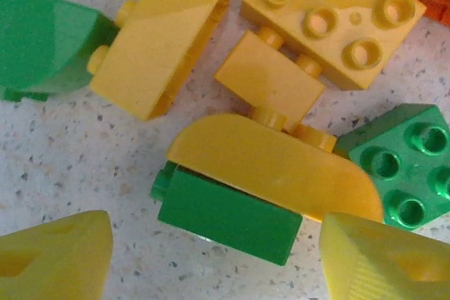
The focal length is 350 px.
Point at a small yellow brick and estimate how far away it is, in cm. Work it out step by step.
Position in the image: (268, 76)
Edges: (231, 53), (308, 110)
Size in pixels = √((308 − 231)² + (110 − 53)²) = 96 px
Actual size ≈ 3.1 cm
Distance = focal length × actual size ÷ size in pixels = 350 × 3.1 ÷ 96 = 11.3 cm
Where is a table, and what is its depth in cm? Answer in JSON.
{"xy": [15, 174], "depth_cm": 13.0}
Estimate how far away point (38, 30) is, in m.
0.10
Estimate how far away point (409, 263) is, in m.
0.07
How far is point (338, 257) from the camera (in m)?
0.08
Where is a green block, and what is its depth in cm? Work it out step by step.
Position in the image: (228, 218)
Edges: (153, 186), (293, 241)
Size in pixels = √((293 − 153)² + (241 − 186)²) = 150 px
Actual size ≈ 4.2 cm
Distance = focal length × actual size ÷ size in pixels = 350 × 4.2 ÷ 150 = 9.8 cm
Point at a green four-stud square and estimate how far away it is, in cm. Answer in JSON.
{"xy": [411, 166], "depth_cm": 10.5}
